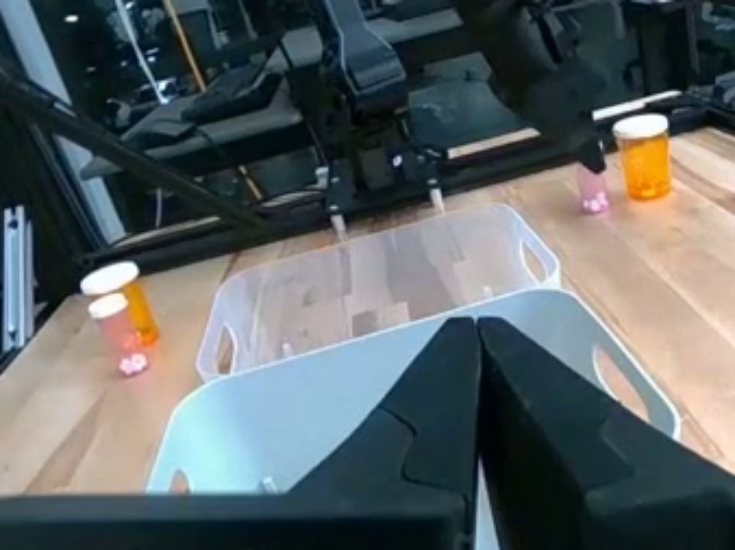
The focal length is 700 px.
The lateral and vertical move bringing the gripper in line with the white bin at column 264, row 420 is 8.5 centimeters to the left and 15.4 centimeters down.
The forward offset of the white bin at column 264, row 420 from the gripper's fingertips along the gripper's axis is 18.8 centimeters.
